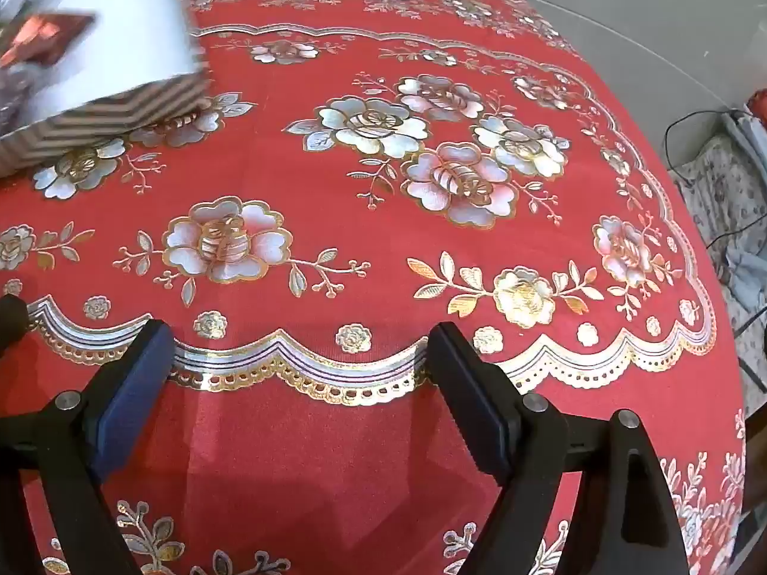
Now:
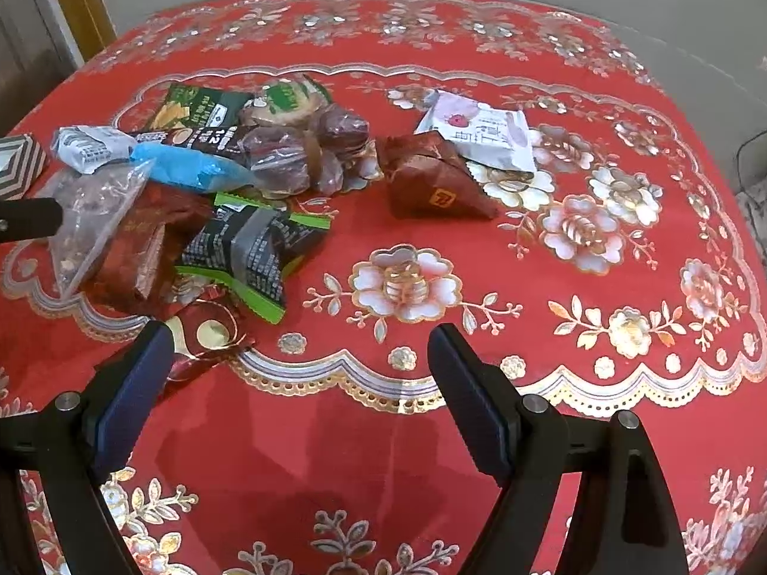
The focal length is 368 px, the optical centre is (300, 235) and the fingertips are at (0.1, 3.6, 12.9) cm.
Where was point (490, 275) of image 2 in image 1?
[331, 228]
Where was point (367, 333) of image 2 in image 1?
[174, 294]
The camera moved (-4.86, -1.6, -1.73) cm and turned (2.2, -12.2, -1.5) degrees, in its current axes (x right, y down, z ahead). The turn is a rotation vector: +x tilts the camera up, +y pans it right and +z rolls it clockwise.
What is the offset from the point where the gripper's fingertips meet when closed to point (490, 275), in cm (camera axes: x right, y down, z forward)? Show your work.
Match in image 1: (331, 228)
Lens distortion: too large to triangulate
Depth ≈ 16.1 cm
Right of the camera ≈ 9.2 cm
Down from the camera ≈ 2.0 cm
Offset = (right, down, depth) - fingertips = (9.2, 2.0, 16.1) - (0.1, 3.6, 12.9) = (9.1, -1.6, 3.2) cm
Is that point where the fingertips would close? no
